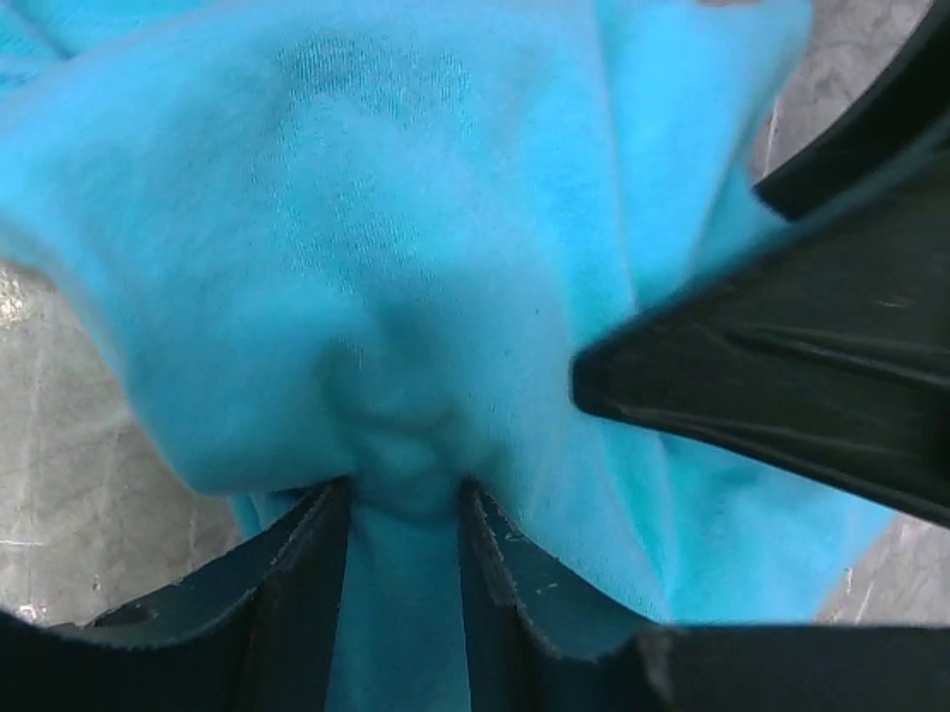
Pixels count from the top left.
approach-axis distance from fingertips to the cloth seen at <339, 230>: 3 cm
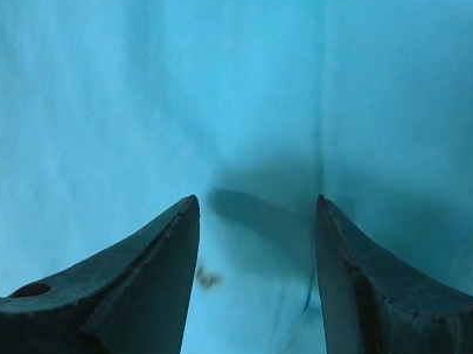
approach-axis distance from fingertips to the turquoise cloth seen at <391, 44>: 3 cm
